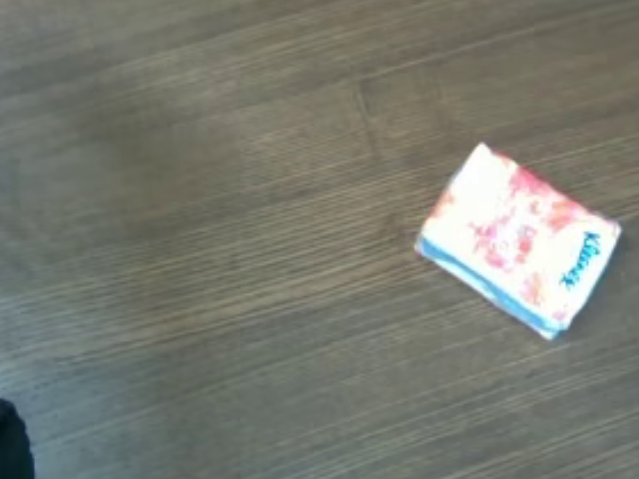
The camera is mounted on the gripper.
Question: distance camera the small red-and-white tissue packet
A. 16.7 centimetres B. 31.6 centimetres
Answer: B

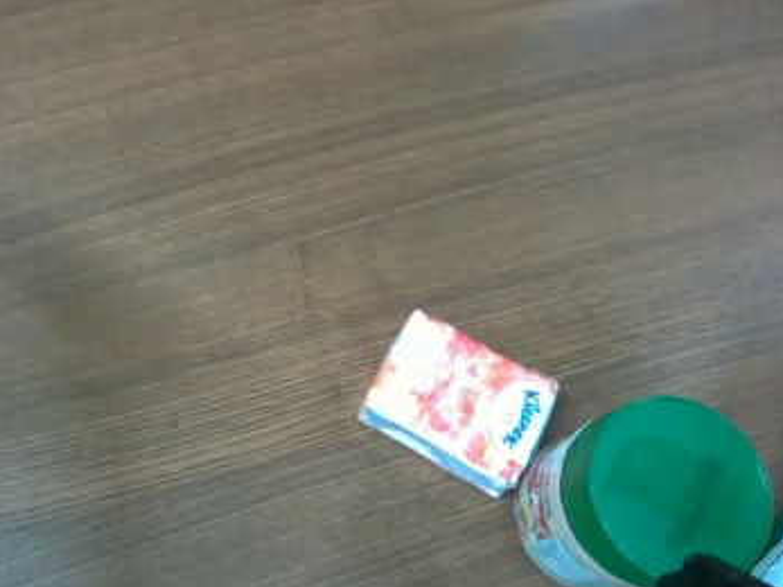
Question: distance camera the small red-and-white tissue packet
A. 31.6 centimetres B. 66.2 centimetres
Answer: A

